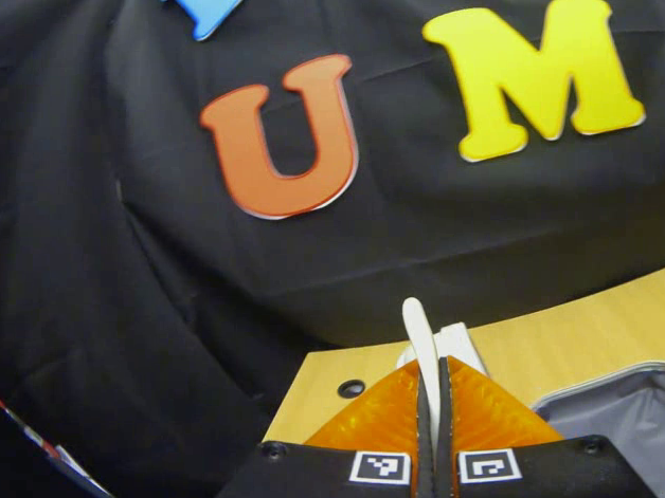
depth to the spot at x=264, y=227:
0.65 m
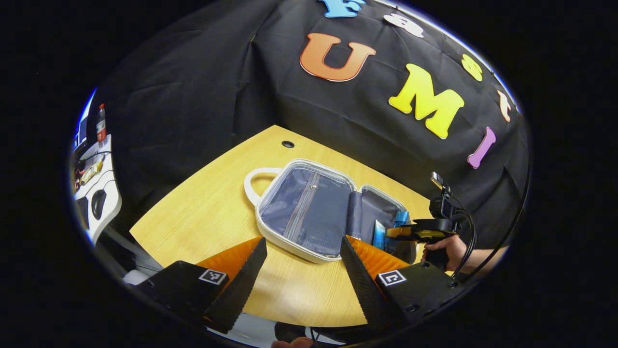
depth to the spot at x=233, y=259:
0.09 m
